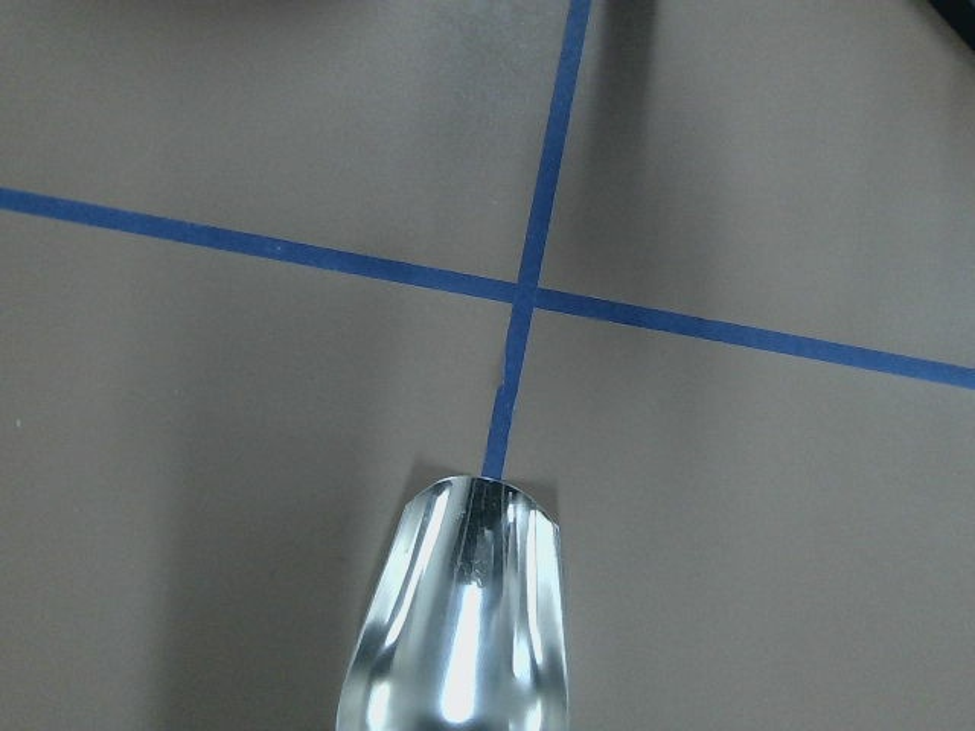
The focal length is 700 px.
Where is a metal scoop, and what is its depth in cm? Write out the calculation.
Pixel: (462, 640)
Edge pixels: (372, 603), (561, 603)
Apparent size = 561 − 372 = 189 px
True size ≈ 8.5 cm
Distance = focal length × true size ÷ apparent size = 700 × 8.5 ÷ 189 = 31.5 cm
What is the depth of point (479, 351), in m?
0.337
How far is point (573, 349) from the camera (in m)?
0.339
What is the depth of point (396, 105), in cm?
33.6
